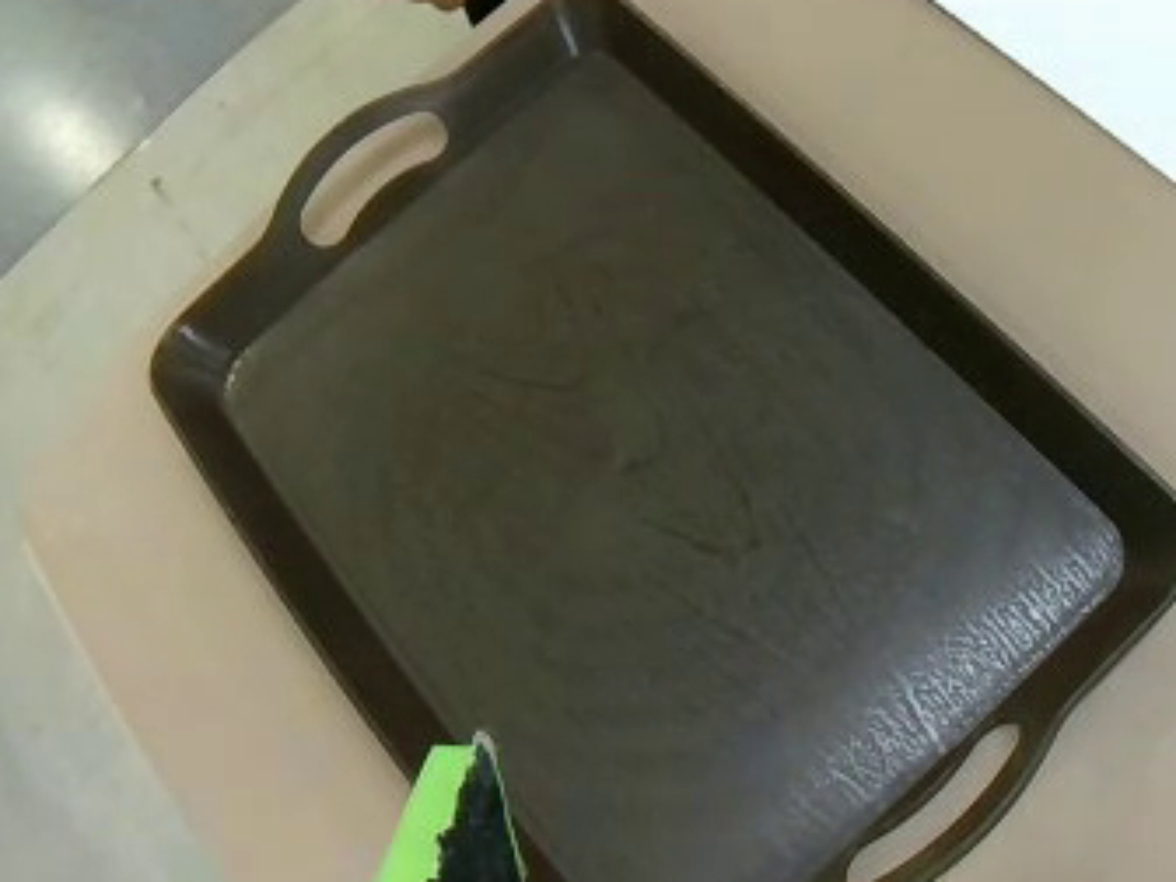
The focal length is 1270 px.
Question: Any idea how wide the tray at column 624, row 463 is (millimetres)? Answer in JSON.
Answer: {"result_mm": 291}

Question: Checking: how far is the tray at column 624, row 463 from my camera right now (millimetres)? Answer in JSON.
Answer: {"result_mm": 520}

